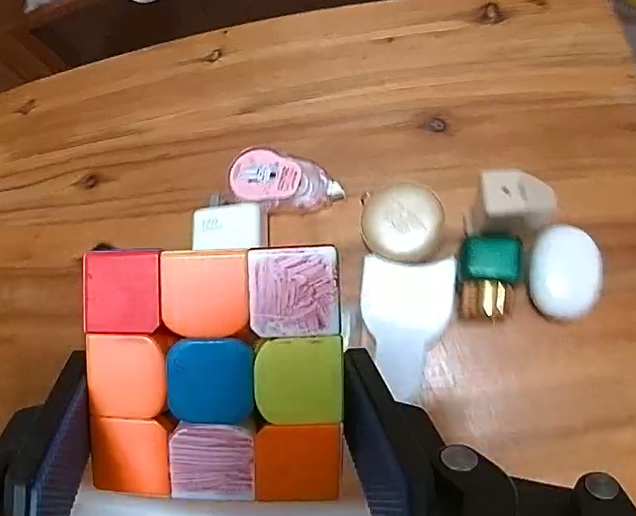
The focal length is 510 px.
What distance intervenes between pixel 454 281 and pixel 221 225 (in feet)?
0.475

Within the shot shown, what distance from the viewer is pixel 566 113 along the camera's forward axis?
0.315 m

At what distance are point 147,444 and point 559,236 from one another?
257 mm

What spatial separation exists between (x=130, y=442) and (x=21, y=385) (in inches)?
12.32

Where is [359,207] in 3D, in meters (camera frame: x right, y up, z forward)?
(0.027, 0.032, 0.327)

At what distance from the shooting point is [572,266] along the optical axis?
267 mm

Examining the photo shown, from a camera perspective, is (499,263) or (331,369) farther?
(499,263)

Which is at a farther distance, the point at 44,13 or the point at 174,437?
the point at 44,13

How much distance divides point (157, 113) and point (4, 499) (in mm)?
367

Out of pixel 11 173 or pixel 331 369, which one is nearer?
pixel 331 369

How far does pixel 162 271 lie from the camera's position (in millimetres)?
96

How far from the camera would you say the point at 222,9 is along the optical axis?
3.309 ft

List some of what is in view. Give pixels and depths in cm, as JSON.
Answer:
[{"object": "puzzle cube", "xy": [210, 373], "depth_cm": 9.6}, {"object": "tabletop", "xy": [132, 141], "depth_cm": 38.0}, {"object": "white charger", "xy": [226, 227], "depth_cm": 31.0}]

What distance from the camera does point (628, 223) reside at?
11.29 inches

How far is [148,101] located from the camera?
388mm

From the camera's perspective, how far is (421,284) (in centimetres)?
28.2

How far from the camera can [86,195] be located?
0.375 meters

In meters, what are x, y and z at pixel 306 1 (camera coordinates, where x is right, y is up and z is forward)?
(-0.008, 0.559, 1.014)
